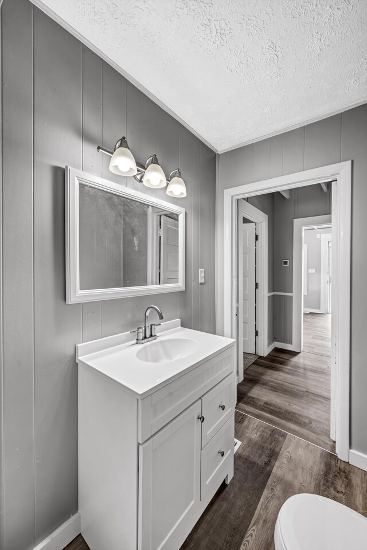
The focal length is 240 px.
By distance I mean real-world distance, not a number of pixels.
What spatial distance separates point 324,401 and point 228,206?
2.08 meters

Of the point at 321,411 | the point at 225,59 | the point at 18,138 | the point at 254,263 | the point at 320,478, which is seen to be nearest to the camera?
the point at 18,138

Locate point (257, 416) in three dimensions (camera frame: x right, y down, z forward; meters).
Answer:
(0.66, 1.25, 2.10)

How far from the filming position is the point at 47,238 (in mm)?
1054

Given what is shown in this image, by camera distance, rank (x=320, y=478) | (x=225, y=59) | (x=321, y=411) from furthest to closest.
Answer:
1. (x=321, y=411)
2. (x=320, y=478)
3. (x=225, y=59)

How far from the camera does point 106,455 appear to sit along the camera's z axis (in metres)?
0.98

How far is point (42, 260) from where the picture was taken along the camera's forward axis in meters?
1.04

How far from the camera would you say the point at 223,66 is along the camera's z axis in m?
1.29

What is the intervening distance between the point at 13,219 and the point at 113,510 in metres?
1.23

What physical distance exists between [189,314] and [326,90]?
173cm

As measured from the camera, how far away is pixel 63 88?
3.60ft

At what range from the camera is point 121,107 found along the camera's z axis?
1360mm

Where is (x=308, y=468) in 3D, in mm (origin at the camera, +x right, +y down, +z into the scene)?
(819, 1269, 1559)

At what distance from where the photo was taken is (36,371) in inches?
40.3

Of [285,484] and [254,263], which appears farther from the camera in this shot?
[254,263]

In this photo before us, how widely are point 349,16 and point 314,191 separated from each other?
105 inches

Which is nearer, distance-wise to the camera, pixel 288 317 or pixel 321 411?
pixel 321 411

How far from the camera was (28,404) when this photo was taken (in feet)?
3.28

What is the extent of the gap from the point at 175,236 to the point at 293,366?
2.52 metres

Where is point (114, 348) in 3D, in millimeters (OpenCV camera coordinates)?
(-367, 391, 1276)

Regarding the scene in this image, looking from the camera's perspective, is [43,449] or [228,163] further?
[228,163]

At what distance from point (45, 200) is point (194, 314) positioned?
1315 millimetres

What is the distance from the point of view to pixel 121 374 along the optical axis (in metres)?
0.99
